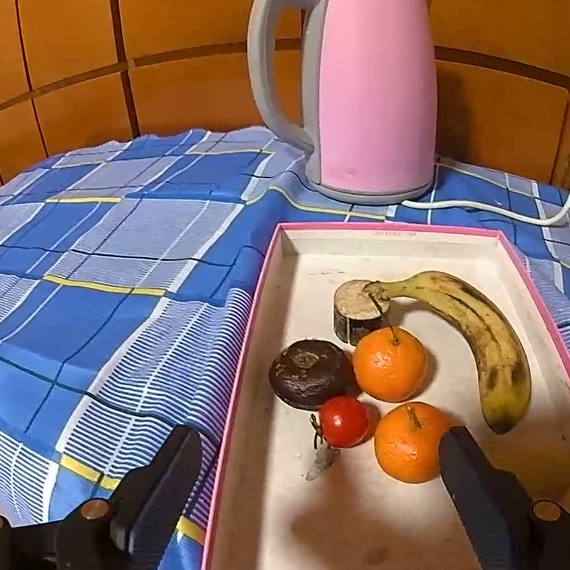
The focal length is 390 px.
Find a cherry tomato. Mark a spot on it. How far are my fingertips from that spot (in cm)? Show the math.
Where the fingertips would meet: at (318, 426), depth ≈ 13.1 cm
Cherry tomato: at (345, 421), depth ≈ 18.0 cm
Ahead = object depth − fingertip depth = 18.0 − 13.1 = 4.9 cm
Right of the fingertips ≈ 1.3 cm
Down from the fingertips ≈ 1.1 cm
Distance = √(ahead² + right² + down²) = √(4.9² + 1.3² + 1.1²) = 5.2 cm
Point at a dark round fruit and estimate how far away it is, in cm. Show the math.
Pixel: (309, 373)
Opposite edges: (274, 392), (345, 355)
Apparent size = √((345 − 274)² + (392 − 355)²) = 80 px
Physical size ≈ 4.2 cm
Distance = focal length × physical size ÷ apparent size = 390 × 4.2 ÷ 80 = 20.5 cm
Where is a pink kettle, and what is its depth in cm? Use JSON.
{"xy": [366, 136], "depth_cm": 33.0}
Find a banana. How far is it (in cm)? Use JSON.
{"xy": [503, 368], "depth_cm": 19.1}
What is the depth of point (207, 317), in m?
0.270
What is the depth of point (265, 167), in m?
0.428
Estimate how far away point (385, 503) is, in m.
0.170
